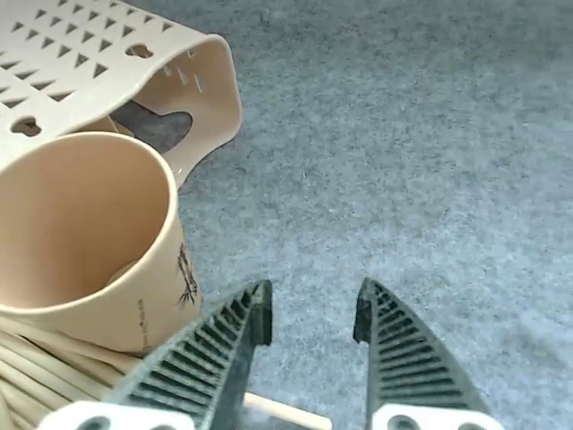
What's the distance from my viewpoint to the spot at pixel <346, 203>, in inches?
9.5 in

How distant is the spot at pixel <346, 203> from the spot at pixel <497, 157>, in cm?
10.2 cm

